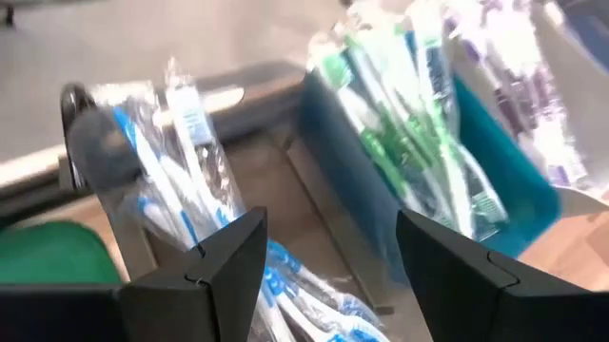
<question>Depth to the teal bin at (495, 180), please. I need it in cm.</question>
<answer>It's 25.1 cm away.</answer>
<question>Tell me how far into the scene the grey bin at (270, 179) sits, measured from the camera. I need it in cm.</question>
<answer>Somewhere near 25.0 cm.</answer>
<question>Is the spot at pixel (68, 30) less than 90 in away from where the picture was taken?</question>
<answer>Yes.</answer>
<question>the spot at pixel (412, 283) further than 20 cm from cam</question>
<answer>No.</answer>
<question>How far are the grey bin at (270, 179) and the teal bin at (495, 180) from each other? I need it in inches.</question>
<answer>Roughly 7.2 in in a straight line.</answer>
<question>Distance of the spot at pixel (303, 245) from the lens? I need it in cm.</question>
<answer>It's roughly 23.4 cm from the lens.</answer>
